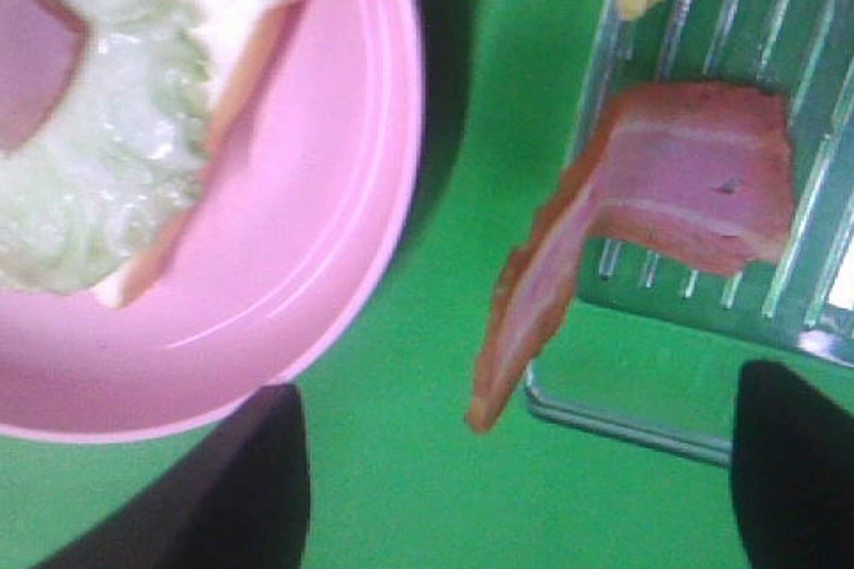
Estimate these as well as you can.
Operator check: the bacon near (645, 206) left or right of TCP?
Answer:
Right.
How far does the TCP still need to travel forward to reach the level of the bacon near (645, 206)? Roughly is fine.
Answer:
11 cm.
